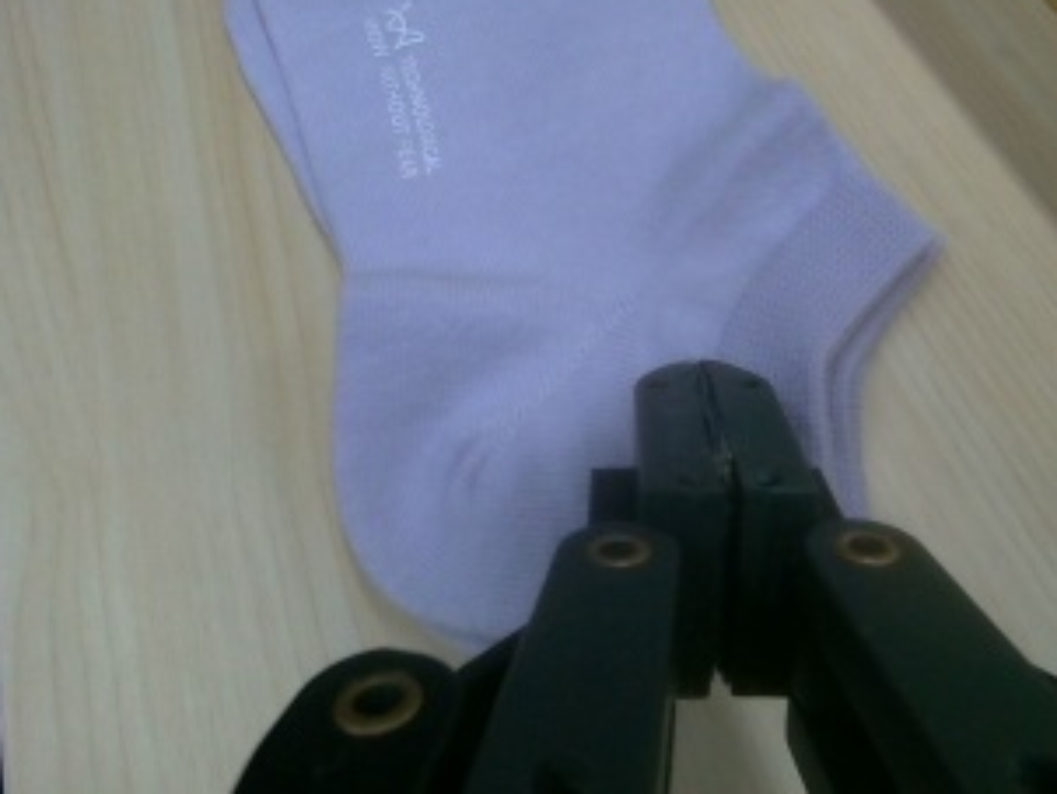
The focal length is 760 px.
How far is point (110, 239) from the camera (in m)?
0.136
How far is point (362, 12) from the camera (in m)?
0.155
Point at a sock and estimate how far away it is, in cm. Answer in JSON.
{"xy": [554, 250], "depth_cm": 12.0}
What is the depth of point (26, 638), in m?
0.109
